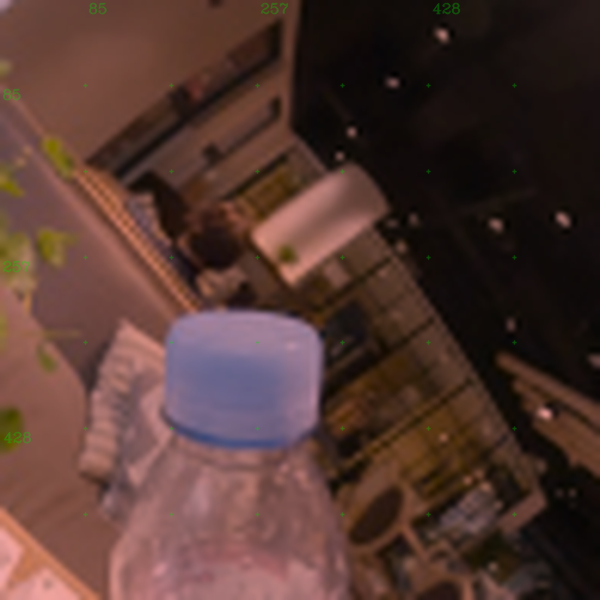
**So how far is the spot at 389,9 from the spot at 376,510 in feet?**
10.6ft

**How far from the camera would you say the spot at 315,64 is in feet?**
14.7ft

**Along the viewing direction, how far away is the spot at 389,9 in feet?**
10.5ft

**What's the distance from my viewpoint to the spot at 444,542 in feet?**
19.5ft

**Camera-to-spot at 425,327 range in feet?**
20.5ft

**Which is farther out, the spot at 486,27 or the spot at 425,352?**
the spot at 425,352

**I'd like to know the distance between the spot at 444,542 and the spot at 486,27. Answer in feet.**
18.5ft

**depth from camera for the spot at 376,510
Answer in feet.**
9.4ft

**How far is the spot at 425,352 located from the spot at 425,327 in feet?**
0.9ft

